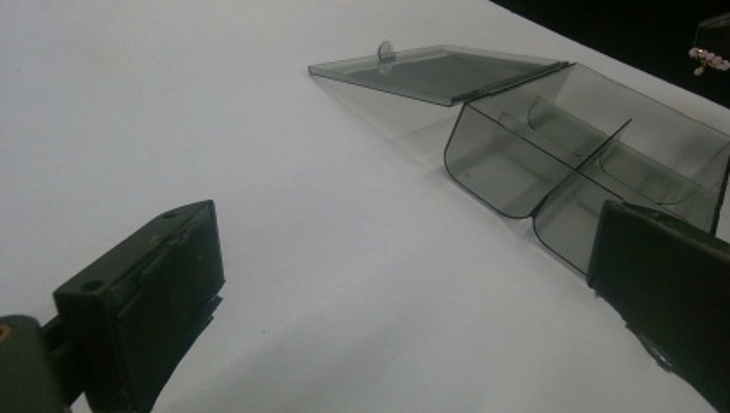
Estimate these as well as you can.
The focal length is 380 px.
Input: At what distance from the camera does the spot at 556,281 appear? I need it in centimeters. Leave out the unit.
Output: 17.8
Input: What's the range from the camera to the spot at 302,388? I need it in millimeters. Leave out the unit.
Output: 114
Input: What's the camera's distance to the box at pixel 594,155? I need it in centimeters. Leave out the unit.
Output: 24.5
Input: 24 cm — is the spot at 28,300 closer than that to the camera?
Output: Yes.
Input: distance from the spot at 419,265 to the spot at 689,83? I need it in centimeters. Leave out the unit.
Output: 59.1
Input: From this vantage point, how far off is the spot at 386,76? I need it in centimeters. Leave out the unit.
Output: 29.2
